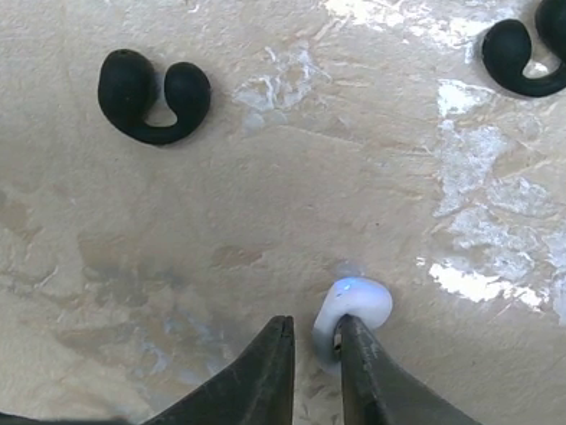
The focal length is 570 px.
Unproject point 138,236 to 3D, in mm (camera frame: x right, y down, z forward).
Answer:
(-40, 7, 162)

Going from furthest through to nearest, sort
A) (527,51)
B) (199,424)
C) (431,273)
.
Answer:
(431,273), (527,51), (199,424)

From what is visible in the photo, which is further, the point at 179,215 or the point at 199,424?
the point at 179,215

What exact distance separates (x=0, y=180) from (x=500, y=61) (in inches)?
5.36

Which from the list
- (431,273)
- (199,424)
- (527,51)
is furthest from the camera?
(431,273)

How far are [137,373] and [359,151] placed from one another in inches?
3.64

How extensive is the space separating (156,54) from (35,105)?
0.119 ft

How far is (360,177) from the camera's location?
15.2 centimetres

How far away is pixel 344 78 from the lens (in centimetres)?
14.8

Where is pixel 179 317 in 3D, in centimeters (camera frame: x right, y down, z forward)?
(-3.0, 3.1, 16.5)

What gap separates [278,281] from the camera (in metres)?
0.160

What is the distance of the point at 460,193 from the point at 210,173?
0.067m

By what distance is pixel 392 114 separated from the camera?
5.84 inches

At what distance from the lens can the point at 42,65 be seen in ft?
0.513

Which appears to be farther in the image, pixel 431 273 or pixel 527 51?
pixel 431 273

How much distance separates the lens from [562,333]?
0.153 metres

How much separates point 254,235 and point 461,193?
0.057m

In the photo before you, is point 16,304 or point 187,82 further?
point 16,304

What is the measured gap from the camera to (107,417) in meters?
0.173

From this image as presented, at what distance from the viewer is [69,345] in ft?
0.558

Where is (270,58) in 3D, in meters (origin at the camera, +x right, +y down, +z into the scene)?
(-0.003, -0.039, 0.150)

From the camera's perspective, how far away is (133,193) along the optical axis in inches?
6.29
